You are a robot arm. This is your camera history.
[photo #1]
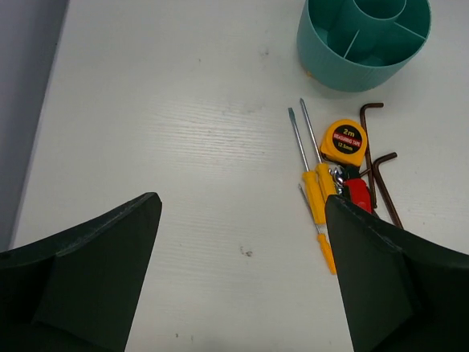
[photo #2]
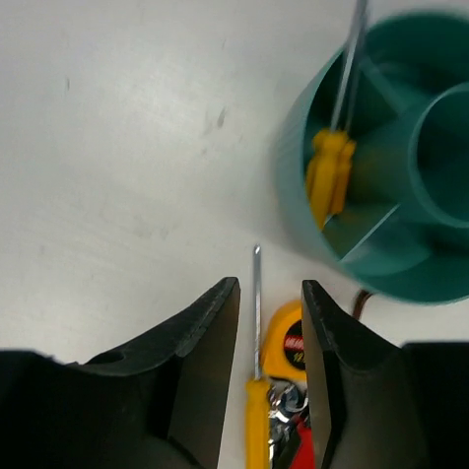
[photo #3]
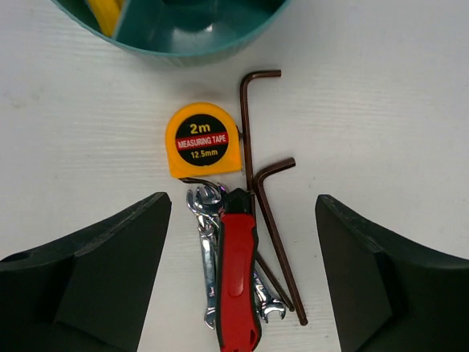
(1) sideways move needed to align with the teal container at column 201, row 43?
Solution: 3.6cm left
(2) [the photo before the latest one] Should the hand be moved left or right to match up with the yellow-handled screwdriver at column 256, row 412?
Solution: left
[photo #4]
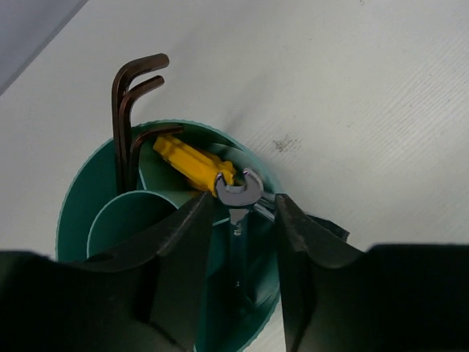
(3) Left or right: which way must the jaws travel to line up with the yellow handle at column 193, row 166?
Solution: left
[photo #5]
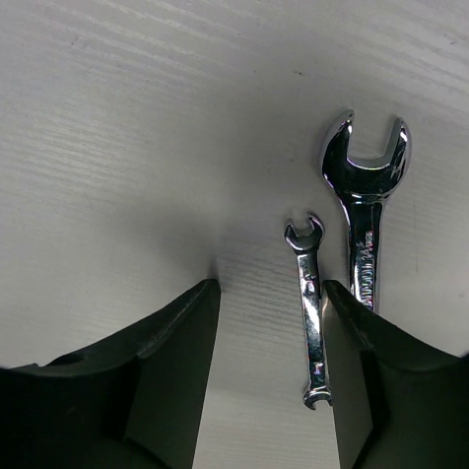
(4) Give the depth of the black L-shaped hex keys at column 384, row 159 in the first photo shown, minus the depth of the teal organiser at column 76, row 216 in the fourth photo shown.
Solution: 20.8cm
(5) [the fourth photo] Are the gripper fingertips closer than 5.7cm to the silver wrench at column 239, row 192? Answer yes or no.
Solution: yes
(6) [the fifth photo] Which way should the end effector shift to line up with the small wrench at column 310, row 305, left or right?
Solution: right
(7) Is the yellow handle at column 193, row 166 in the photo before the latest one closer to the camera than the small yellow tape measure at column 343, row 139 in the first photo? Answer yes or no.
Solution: yes
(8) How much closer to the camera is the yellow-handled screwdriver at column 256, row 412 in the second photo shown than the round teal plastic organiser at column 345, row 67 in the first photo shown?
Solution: 8.1cm
